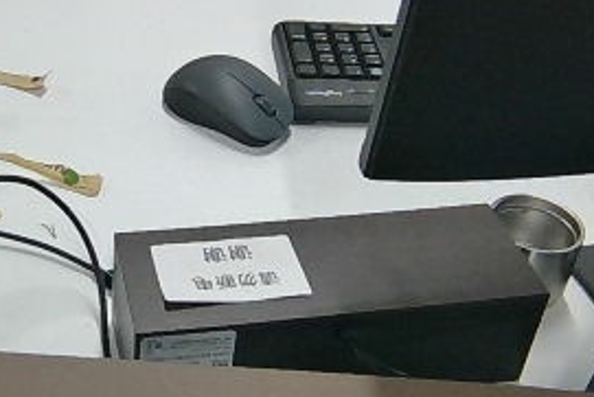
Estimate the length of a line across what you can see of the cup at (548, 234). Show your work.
Real size: about 5.6 cm
Endpoints: (522, 196), (573, 269)
Size in the image = sqrt((573 - 522)^2 + (269 - 196)^2) = 89 px
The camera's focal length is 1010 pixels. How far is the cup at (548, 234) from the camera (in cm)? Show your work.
Depth = focal length * real size / size in the image = 1010 * 5.6 / 89 = 63.6 cm
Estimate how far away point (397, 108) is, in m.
0.478
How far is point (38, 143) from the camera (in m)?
0.752
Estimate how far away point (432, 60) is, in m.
0.461
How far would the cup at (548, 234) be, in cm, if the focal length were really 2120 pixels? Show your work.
Depth = focal length * real size / size in the image = 2120 * 5.6 / 89 = 133.4 cm
